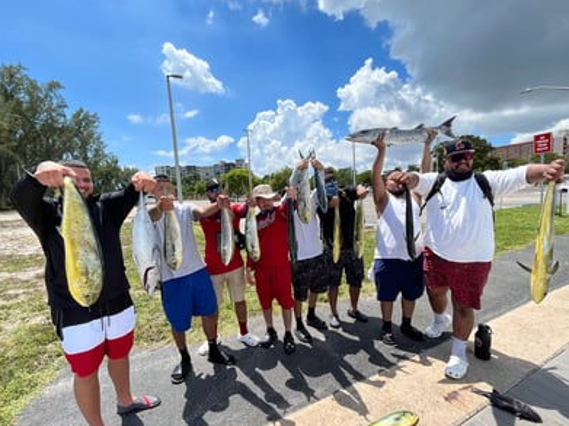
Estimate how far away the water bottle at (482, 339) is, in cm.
338.3
